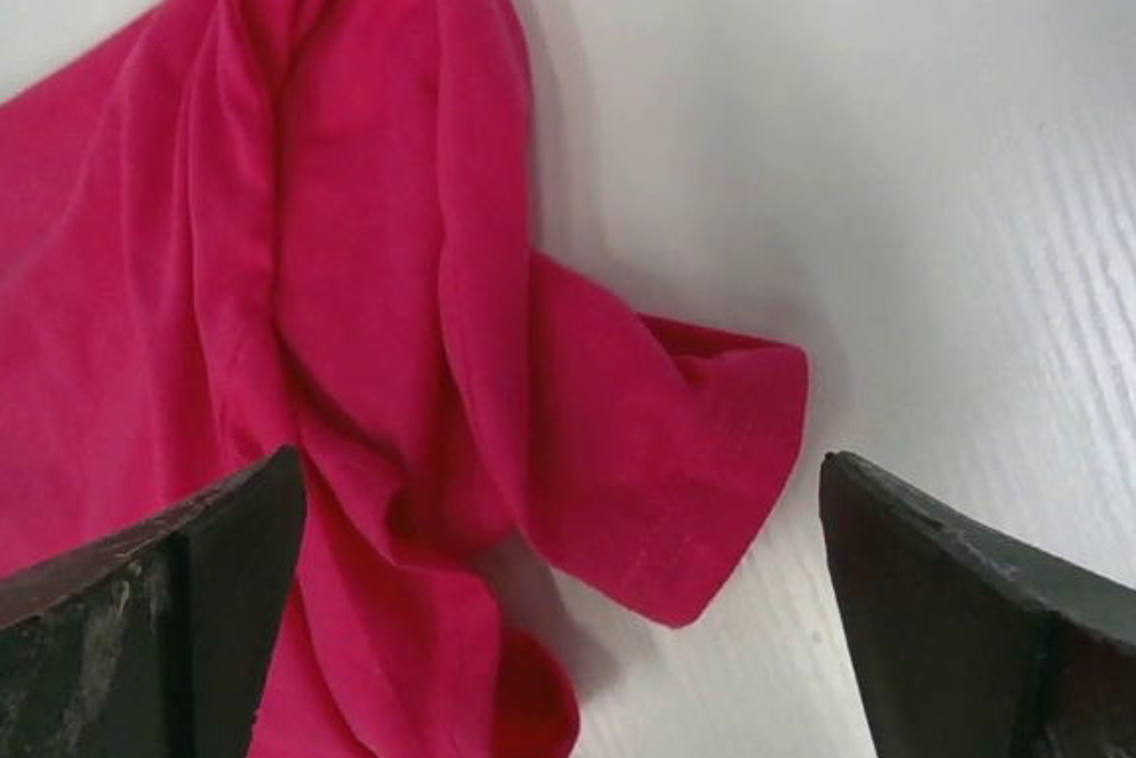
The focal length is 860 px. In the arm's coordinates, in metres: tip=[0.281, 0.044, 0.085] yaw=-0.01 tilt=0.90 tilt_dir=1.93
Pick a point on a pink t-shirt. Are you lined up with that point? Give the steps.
Pink t-shirt: pixel (195, 268)
Where the gripper would land if it went straight down: (670, 424)
Offset right in the picture ≈ -0.143 m
Offset up in the picture ≈ 0.039 m
Picture right, in the arm's axes = (cos(yaw), sin(yaw)) = (cos(-0.01), sin(-0.01)) = (1.000, -0.010)
Picture up, in the arm's axes = (-sin(yaw), cos(yaw)) = (0.010, 1.000)
Move = offset right × picture right + offset up × picture up = -0.143 × (1.000, -0.010) + 0.039 × (0.010, 1.000) = (-0.143, 0.040) m
Target = tip + move = (0.281, 0.044) + (-0.143, 0.040) = (0.138, 0.084) m
Distance to move = √((-0.143)² + 0.040²) = 0.148 m
Lined up (within 0.02 m)? 0.148 ≥ 0.02, so no
